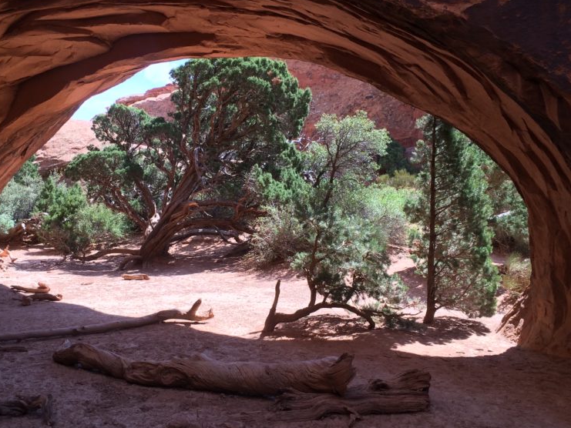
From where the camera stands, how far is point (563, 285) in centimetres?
628

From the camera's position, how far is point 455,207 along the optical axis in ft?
28.2

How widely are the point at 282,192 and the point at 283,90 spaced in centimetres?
410

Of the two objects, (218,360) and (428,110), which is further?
(428,110)

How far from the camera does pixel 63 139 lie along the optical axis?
3650 cm

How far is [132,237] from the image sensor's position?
2061cm

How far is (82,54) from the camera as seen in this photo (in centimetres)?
790

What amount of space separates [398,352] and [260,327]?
235cm

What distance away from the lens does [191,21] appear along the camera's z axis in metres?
7.03

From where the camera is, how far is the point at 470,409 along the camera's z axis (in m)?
4.39

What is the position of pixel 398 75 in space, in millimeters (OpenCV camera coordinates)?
(1369, -1678, 6470)

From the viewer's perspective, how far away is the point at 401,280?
8570mm

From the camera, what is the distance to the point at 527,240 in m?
13.7

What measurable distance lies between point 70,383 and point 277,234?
20.3 ft

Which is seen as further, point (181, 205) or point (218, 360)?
point (181, 205)

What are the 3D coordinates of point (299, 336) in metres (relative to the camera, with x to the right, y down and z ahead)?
(0.20, 1.77, 7.89)

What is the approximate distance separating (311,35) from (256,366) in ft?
13.5

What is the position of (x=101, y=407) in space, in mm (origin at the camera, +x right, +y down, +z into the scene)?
(-1396, 1464, 4068)

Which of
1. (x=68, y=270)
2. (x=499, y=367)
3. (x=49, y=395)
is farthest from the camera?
(x=68, y=270)

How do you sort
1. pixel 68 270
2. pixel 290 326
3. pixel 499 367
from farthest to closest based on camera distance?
pixel 68 270 > pixel 290 326 > pixel 499 367

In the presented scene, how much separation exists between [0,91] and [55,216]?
33.9 feet

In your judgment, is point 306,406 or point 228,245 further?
point 228,245

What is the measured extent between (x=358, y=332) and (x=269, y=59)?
37.2 ft
